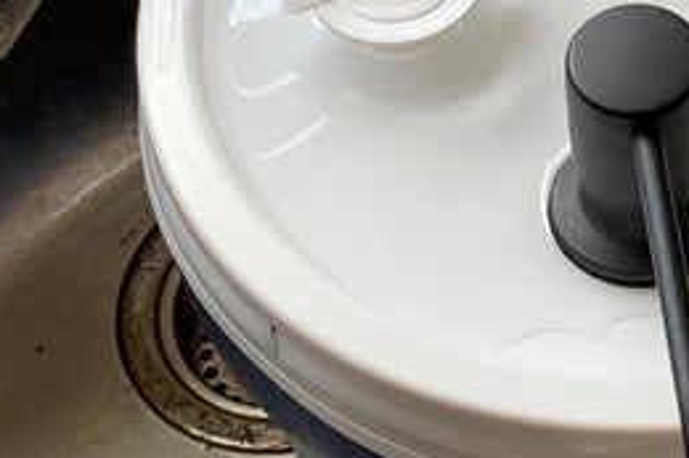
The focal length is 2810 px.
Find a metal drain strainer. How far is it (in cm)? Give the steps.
Position in the image: (184, 358)
Opposite edges: (128, 271), (250, 454)
Size in pixels = sqrt((250 - 128)^2 + (454 - 271)^2) = 220 px
Actual size: about 8.4 cm
Distance from the camera = focal length * actual size / size in pixels = 2810 * 8.4 / 220 = 107.3 cm
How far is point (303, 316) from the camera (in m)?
0.73
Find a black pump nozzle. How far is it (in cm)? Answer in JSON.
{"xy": [647, 191], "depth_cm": 68.3}
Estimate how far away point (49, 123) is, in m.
1.10
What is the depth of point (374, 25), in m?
0.78
